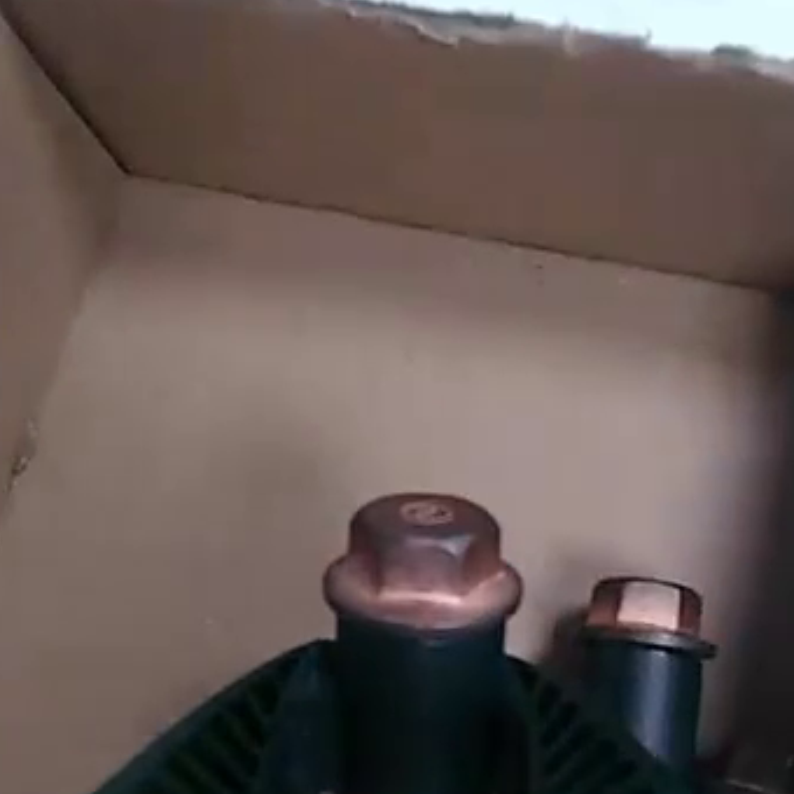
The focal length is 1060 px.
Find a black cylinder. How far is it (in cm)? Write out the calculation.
Position in the image: (419, 692)
Opposite edges: (338, 762), (492, 767)
Size in the image = √((492 − 338)² + (767 − 762)²) = 154 px
Actual size ≈ 1.8 cm
Depth = focal length × actual size ÷ size in the image = 1060 × 1.8 ÷ 154 = 12.4 cm
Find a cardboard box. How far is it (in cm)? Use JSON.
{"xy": [211, 260], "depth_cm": 20.1}
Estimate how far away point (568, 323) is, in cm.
19.1
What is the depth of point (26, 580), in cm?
18.8
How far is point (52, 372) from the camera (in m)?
0.199
